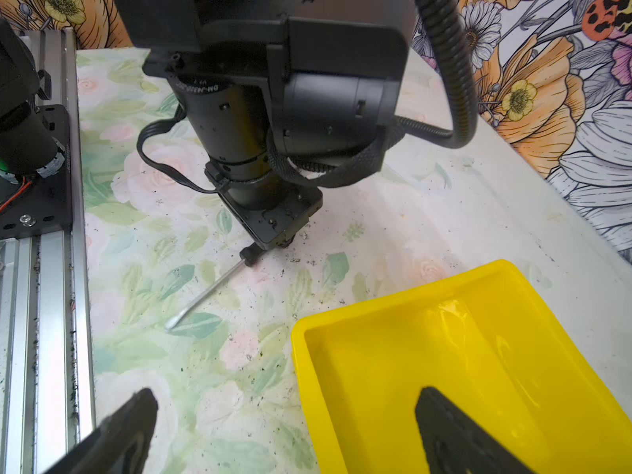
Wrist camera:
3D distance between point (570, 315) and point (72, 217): 0.628 m
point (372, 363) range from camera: 0.273 m
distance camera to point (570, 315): 0.376 m
